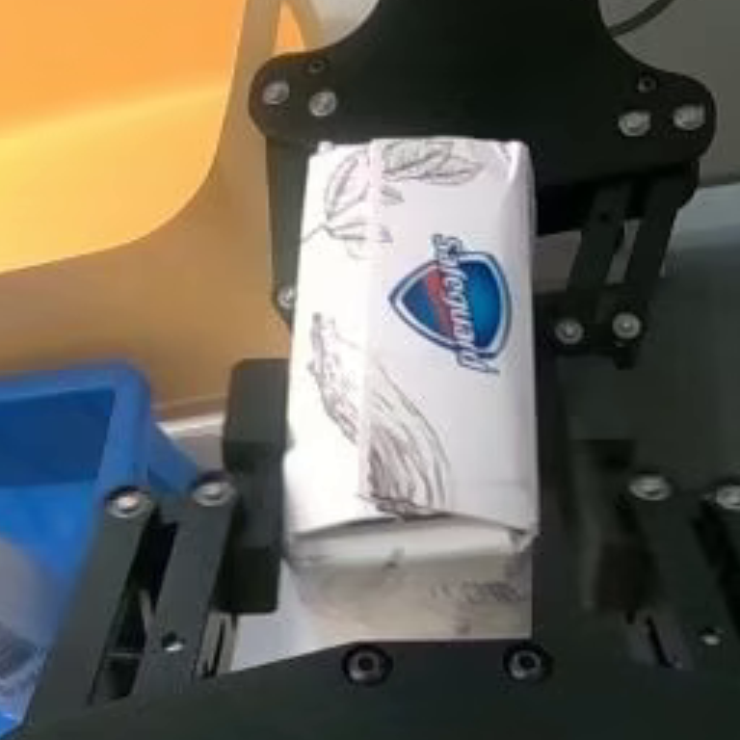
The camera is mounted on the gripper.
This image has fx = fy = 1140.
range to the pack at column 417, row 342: 5.9 in.
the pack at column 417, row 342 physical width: 1.3 in.
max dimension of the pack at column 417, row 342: 2.6 in.
